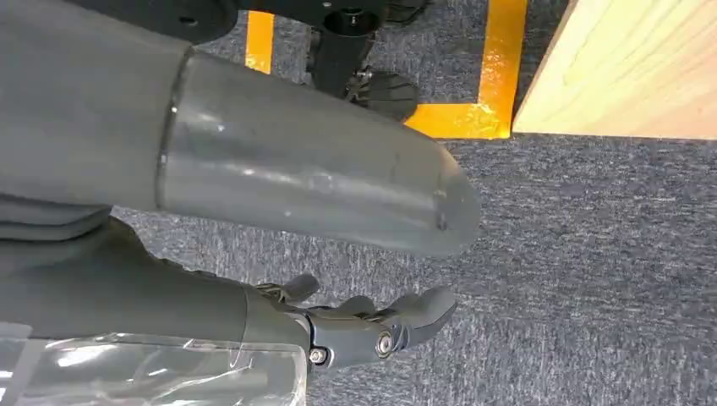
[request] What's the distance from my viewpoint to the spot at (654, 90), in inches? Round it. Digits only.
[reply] 15
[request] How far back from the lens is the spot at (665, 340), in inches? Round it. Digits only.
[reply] 22
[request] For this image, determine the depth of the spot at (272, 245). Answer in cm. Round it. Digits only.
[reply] 76
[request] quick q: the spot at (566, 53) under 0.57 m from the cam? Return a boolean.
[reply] True
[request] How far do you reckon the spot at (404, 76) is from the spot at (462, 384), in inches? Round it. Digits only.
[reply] 22
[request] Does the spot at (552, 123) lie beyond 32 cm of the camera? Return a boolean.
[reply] True
